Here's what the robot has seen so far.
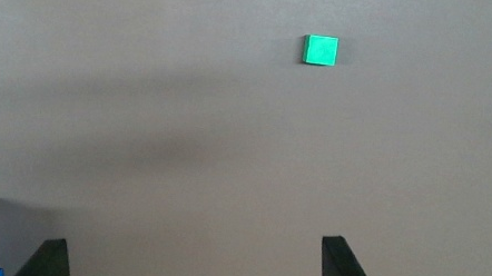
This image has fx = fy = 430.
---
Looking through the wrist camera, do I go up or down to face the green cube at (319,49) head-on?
up
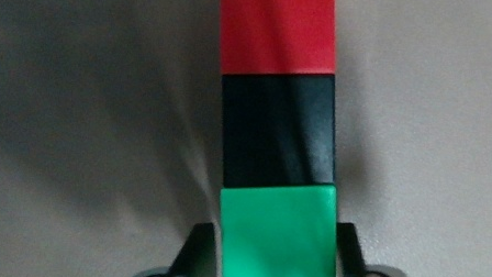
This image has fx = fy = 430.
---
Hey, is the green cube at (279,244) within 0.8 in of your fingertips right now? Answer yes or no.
No
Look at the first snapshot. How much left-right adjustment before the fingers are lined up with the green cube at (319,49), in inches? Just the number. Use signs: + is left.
-5.3
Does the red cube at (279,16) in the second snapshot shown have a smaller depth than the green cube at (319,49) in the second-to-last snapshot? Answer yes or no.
Yes
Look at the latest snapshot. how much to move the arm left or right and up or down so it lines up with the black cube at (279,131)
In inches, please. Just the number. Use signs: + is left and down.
(-0.1, -2.0)
